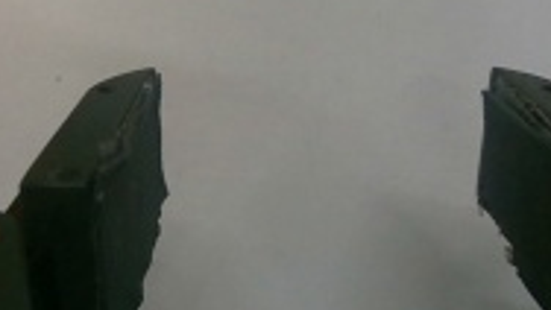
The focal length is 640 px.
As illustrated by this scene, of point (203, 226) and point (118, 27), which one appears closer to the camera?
point (203, 226)

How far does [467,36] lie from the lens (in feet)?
0.482

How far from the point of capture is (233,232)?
0.129 metres

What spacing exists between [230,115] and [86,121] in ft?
0.212

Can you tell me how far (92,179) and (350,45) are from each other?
94 mm

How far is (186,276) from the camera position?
0.125m

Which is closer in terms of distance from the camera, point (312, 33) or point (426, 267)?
point (426, 267)

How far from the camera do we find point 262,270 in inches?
4.92

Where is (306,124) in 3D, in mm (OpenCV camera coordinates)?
(7, -7, 139)

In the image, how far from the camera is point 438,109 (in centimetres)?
13.9

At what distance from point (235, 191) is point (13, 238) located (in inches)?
2.86

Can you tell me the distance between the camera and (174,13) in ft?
0.510

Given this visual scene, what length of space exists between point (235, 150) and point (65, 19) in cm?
5.8

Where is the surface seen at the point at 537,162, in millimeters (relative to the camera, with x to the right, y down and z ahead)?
(34, 1, 82)

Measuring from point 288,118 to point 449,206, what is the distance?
0.038m

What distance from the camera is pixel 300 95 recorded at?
0.142 meters

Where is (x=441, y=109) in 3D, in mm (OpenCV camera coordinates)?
(36, -10, 139)

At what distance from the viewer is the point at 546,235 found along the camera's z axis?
0.269 ft

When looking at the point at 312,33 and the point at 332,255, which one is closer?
the point at 332,255

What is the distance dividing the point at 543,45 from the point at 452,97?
2.6 cm

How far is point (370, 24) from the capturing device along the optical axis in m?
0.150
